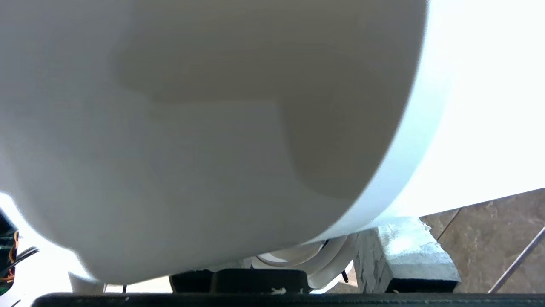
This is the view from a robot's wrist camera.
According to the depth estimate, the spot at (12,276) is 18 inches from the camera.
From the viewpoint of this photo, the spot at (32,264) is 19 inches away.
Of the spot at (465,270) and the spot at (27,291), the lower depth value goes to the spot at (465,270).
